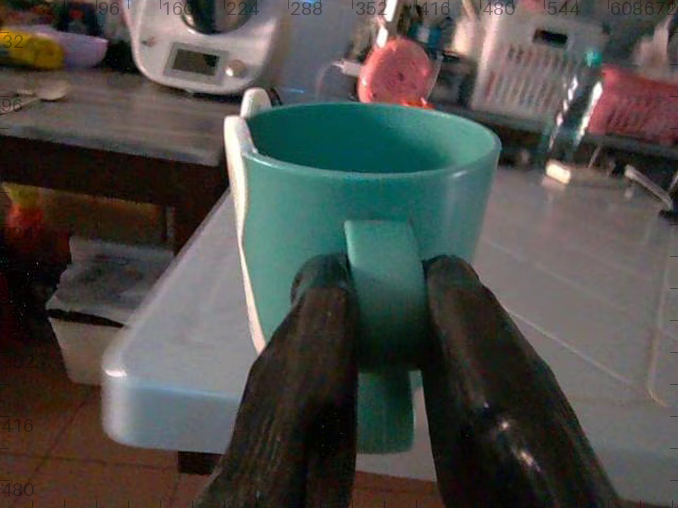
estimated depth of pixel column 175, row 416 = 198 mm.
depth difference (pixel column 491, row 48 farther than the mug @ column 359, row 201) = 716 mm.
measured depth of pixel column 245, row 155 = 107 mm.
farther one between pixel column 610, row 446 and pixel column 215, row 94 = Pixel column 215, row 94.
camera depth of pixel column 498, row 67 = 826 mm.
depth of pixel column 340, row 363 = 64 mm.
